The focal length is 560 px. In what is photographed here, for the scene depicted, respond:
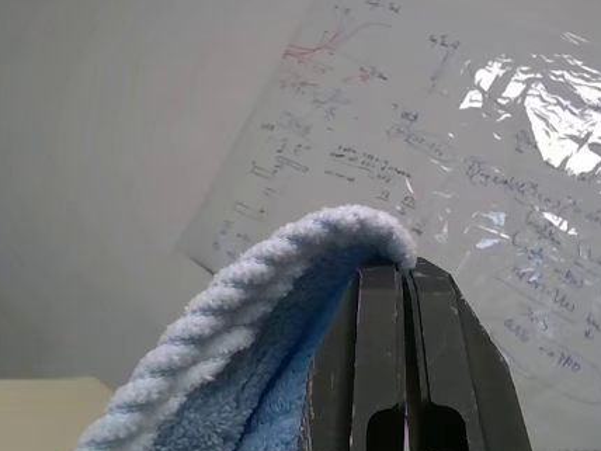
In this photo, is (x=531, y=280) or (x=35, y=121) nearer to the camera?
(x=531, y=280)

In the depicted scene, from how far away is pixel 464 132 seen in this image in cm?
118.9

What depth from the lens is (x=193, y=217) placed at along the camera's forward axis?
1359mm

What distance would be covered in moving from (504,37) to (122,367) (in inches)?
46.27

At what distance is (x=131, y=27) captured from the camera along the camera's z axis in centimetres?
152.2

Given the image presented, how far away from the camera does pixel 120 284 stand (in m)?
1.395

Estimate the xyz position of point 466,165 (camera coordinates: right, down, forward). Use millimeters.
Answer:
(360, -130, 1173)

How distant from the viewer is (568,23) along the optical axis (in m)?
1.166

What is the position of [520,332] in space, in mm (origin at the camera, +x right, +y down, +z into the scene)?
(437, 213, 1071)

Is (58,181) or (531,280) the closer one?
(531,280)

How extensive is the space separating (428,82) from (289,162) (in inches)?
14.46

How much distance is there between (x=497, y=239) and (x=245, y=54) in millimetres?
765

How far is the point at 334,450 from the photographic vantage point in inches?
2.94

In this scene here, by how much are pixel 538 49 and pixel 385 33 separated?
0.349 metres

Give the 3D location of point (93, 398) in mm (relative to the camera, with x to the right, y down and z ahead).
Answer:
(-355, 298, 979)

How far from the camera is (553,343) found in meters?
1.045

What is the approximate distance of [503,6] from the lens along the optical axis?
1219 mm

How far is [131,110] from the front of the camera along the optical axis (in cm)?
147.0

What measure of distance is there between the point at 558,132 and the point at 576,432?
59.8 cm

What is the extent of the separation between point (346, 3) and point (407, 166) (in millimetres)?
448
